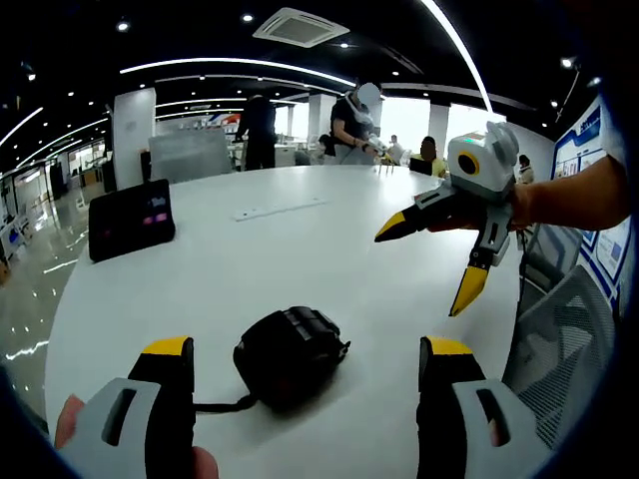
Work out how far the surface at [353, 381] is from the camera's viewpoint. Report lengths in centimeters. Depth: 18.0cm.
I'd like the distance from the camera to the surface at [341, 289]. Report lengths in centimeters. Approximately 30.7cm.
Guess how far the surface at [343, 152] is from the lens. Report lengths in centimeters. About 153.2cm from the camera.
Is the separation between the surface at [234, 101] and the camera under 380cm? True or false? False
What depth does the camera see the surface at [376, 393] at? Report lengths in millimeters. The depth is 166mm.
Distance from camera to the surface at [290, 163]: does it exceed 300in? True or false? False
